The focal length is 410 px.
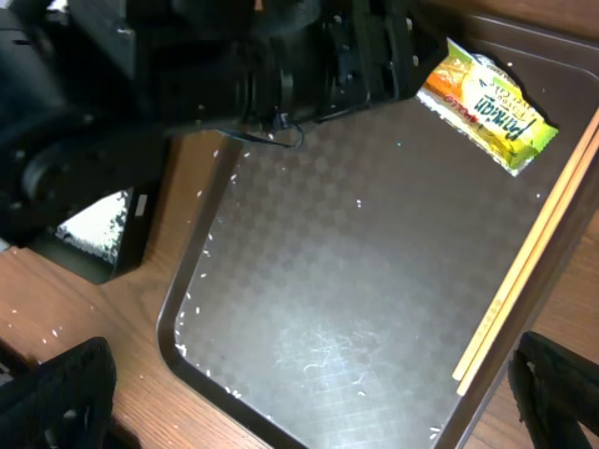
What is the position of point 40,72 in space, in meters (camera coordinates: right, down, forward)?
(-0.099, -0.058, 0.154)

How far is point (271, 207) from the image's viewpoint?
0.39m

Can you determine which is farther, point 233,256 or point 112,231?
point 112,231

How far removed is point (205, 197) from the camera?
0.41 metres

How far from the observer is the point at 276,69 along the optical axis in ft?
0.71

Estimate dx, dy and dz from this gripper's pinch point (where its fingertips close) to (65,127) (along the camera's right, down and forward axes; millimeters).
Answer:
(-87, -70, 54)

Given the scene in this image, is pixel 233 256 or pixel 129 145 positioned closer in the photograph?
pixel 129 145

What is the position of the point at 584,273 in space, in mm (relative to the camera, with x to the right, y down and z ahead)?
(209, 36, 291)

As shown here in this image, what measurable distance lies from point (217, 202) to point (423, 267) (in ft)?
0.68

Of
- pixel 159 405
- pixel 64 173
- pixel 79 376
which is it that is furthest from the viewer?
pixel 159 405

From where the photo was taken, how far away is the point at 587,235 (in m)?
0.29

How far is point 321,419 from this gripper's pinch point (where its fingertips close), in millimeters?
312

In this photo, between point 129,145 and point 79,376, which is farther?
point 129,145

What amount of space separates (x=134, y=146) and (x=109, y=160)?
0.01m

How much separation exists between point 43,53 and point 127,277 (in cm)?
33.6

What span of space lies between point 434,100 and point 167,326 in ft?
1.12

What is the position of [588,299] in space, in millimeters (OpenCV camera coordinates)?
(212, 55, 291)

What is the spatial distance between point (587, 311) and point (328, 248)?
20.3 centimetres

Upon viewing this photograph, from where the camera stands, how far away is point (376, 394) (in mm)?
350

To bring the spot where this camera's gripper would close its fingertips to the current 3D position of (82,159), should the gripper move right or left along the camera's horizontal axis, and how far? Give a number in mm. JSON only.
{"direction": "left", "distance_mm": 84}

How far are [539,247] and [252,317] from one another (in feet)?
0.84

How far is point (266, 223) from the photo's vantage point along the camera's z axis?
1.274 ft

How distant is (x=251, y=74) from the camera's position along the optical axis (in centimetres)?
20.8

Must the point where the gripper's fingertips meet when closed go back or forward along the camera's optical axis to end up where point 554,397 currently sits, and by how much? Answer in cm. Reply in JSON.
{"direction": "back", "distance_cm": 2.0}

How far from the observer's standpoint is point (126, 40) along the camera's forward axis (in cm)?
15.2

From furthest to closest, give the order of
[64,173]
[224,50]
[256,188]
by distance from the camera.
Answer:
[256,188], [224,50], [64,173]

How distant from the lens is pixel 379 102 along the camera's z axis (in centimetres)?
23.2
